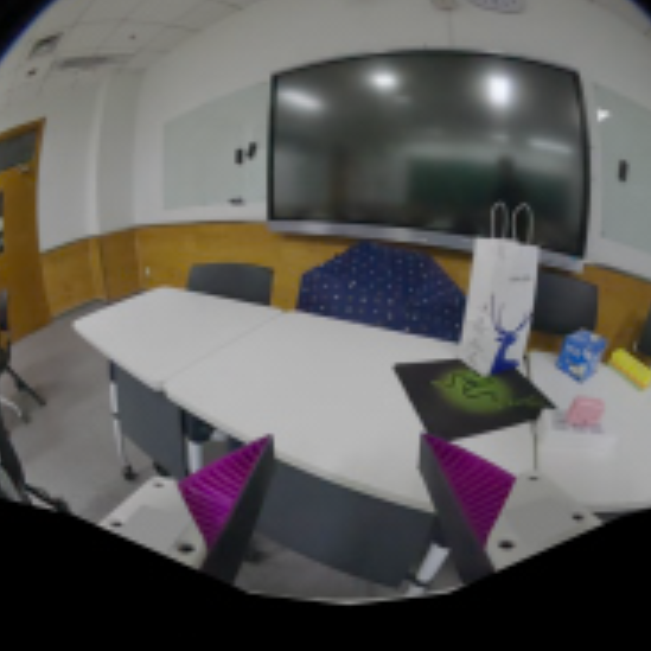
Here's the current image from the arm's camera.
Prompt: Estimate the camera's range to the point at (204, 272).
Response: 1220 millimetres

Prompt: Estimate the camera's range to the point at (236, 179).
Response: 2127 millimetres

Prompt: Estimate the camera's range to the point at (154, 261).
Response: 2982 millimetres

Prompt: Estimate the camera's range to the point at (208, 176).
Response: 2227 millimetres

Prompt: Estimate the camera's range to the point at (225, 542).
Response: 80 millimetres

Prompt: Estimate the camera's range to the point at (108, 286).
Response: 2820 millimetres

